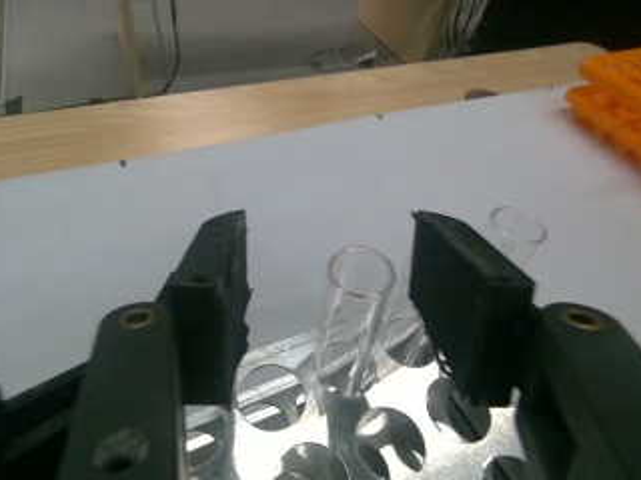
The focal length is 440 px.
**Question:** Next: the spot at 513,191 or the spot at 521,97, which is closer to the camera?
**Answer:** spot at 513,191

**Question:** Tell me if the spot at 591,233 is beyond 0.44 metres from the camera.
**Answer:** No.

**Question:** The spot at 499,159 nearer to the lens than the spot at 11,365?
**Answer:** No.

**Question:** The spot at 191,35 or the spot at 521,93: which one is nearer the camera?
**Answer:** spot at 521,93

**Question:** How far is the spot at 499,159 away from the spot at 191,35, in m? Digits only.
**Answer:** 1.853

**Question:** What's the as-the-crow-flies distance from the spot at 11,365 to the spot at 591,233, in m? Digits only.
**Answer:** 0.341

